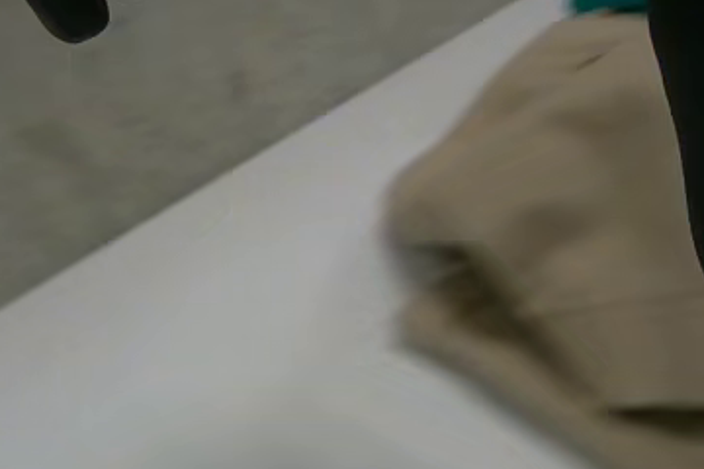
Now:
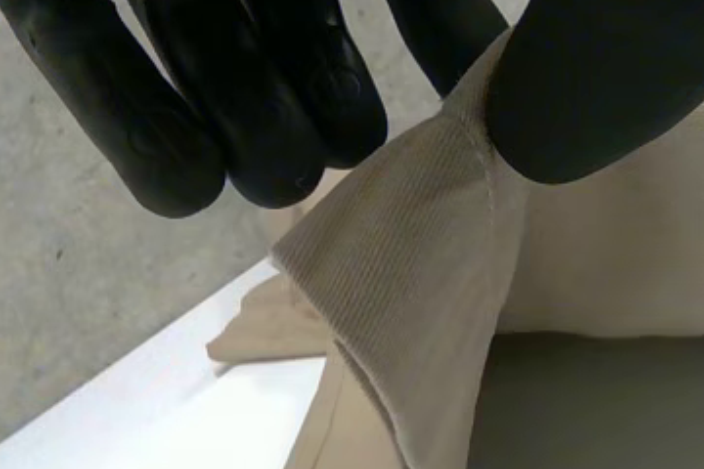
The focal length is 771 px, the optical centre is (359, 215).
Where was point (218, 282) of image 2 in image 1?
out of view
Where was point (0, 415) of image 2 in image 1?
out of view
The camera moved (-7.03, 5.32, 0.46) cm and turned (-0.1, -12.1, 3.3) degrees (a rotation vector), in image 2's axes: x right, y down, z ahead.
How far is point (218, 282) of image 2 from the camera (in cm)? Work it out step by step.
Same point in image 1: out of view, so can't triangulate
Depth ~ 67.5 cm
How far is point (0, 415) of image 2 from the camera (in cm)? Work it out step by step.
Same point in image 1: out of view, so can't triangulate
Depth ~ 60.9 cm
